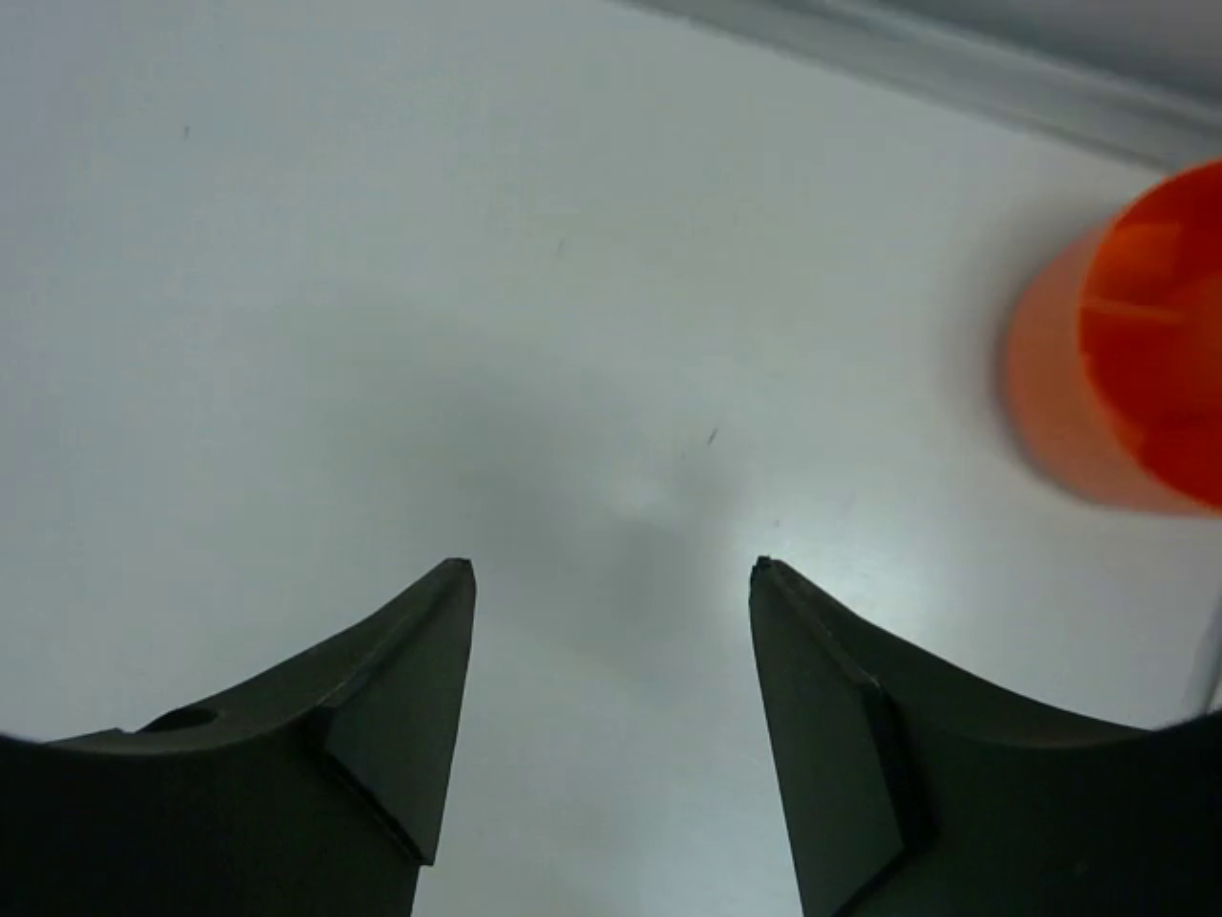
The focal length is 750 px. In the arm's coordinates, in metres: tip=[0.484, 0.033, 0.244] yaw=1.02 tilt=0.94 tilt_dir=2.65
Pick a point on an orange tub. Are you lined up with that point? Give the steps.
Orange tub: at (1127, 363)
Spot straight below the gripper: (652, 549)
Gap right in the image ≈ 0.217 m
Gap up in the image ≈ 0.083 m
Image right, in the arm's axes = (cos(yaw), sin(yaw)) = (cos(1.02), sin(1.02)) = (0.523, 0.852)
Image up, in the arm's axes = (-sin(yaw), cos(yaw)) = (-0.852, 0.523)
Move = gap right × image right + gap up × image up = 0.217 × (0.523, 0.852) + 0.083 × (-0.852, 0.523) = (0.043, 0.228) m
New position = tip + move = (0.484, 0.033) + (0.043, 0.228) = (0.527, 0.261) m
Length of the move = √(0.043² + 0.228²) = 0.232 m
Lined up (within 0.02 m)? 0.232 ≥ 0.02, so no
